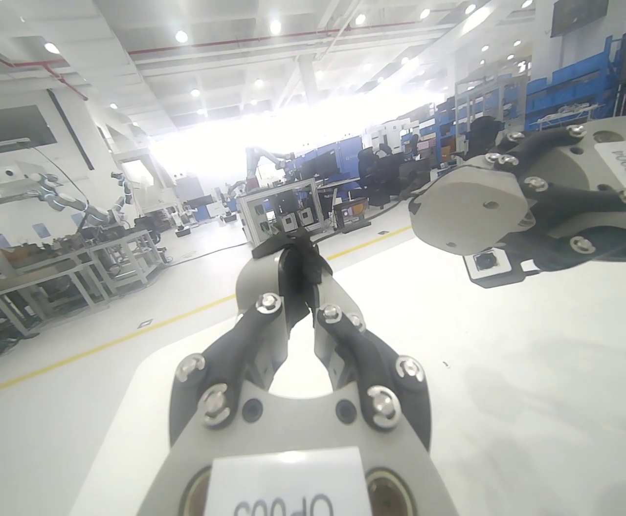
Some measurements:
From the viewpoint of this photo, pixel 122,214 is 3.8 meters away.
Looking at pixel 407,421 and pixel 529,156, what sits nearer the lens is pixel 407,421.
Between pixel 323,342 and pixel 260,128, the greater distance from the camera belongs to pixel 260,128.
